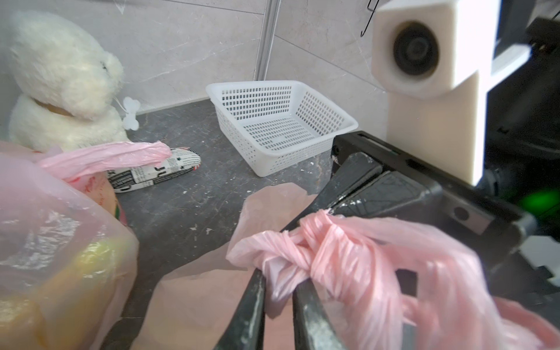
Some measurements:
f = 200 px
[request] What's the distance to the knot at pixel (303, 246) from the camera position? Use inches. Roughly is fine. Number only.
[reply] 3
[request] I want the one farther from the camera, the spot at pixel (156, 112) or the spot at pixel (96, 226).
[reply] spot at pixel (156, 112)
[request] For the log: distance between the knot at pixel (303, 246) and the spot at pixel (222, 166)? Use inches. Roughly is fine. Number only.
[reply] 15
